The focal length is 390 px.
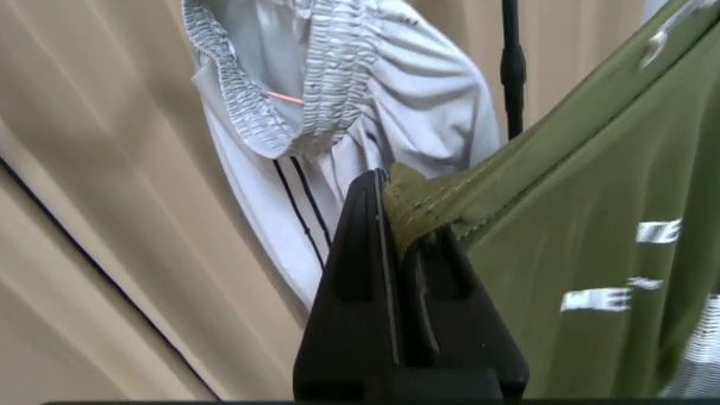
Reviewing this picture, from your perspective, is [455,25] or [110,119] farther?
[455,25]

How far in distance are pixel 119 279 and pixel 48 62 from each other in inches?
12.41

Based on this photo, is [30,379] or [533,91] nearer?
[30,379]

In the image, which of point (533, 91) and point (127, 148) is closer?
point (127, 148)

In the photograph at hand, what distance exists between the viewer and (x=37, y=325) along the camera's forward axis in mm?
558

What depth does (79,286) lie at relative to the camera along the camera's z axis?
1.797ft

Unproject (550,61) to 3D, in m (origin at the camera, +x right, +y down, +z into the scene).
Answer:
(0.422, -0.314, 0.857)

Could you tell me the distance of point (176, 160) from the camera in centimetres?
57.9

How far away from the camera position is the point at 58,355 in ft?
1.96

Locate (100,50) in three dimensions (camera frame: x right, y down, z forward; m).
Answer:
(-0.326, -0.191, 0.478)

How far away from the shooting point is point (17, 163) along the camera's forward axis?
0.47m

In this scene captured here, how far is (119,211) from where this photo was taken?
0.58m

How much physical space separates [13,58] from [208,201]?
294mm

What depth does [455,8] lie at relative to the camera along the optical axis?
0.70 m

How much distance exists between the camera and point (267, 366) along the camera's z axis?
2.773 feet

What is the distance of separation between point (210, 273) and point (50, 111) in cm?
34.1

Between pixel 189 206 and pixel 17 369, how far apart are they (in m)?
0.35

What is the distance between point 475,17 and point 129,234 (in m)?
0.72

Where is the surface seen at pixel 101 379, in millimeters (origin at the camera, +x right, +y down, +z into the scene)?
(-434, 297, 641)

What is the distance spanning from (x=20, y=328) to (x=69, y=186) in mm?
227

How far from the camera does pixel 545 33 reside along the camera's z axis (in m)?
0.82
